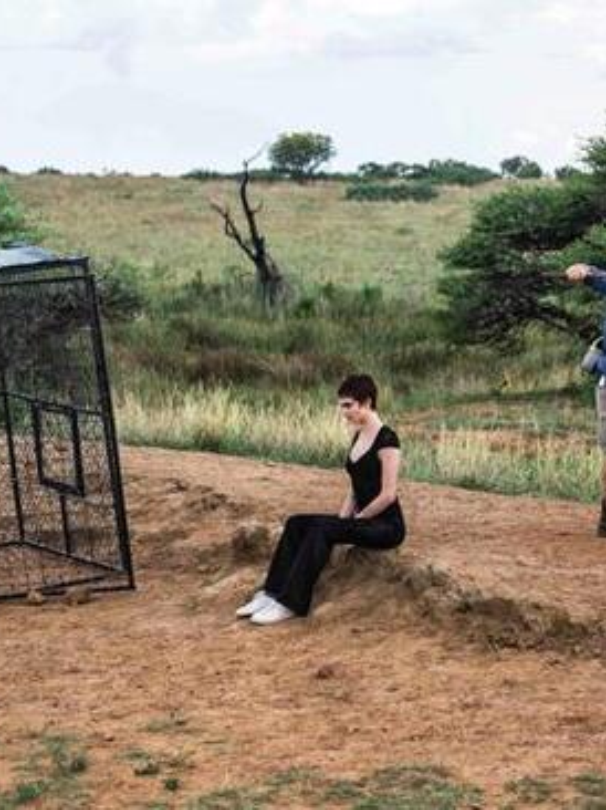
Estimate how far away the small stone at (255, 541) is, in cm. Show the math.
Edge pixels: (229, 540), (275, 540)
Real size ~ 29.0 cm
Apparent size = 275 - 229 = 46 px
Focal length ~ 1900 px
Distance = focal length * real size / apparent size = 1900 * 29.0 / 46 = 1197.8 cm
